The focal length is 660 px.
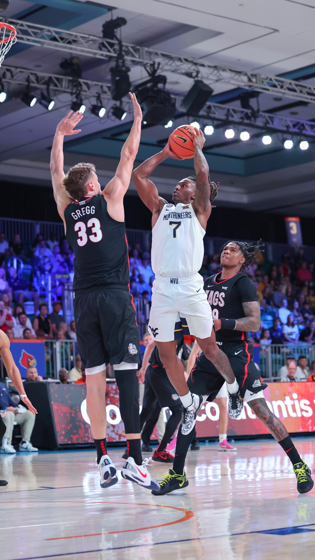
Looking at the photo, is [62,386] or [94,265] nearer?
[94,265]

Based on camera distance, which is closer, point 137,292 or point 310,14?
point 310,14

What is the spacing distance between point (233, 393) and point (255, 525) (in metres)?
1.88

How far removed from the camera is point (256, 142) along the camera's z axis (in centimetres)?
2109

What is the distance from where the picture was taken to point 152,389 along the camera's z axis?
364 inches

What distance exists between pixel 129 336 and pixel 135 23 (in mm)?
10061

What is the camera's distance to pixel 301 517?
13.3ft

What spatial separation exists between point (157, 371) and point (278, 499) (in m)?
4.26

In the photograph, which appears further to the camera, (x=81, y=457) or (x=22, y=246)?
(x=22, y=246)

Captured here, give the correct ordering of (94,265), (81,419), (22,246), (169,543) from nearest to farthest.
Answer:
(169,543), (94,265), (81,419), (22,246)

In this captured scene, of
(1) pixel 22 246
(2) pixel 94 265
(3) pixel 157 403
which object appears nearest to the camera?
(2) pixel 94 265

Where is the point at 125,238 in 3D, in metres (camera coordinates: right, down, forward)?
(-0.25, -0.32, 5.15)

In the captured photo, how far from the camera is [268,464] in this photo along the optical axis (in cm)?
779

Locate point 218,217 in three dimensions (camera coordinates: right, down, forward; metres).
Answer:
(2.44, -2.49, 26.41)

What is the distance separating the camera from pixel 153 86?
46.0 ft

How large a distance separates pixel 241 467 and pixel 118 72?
8.83m

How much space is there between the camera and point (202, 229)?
5.46m

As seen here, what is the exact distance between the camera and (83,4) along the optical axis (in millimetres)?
12391

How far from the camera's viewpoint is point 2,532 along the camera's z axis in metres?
3.79

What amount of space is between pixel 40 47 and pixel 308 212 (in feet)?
55.5

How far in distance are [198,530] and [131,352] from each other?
1500mm

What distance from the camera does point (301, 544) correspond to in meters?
3.31

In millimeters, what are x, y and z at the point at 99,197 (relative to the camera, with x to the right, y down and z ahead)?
(-440, -625, 5031)
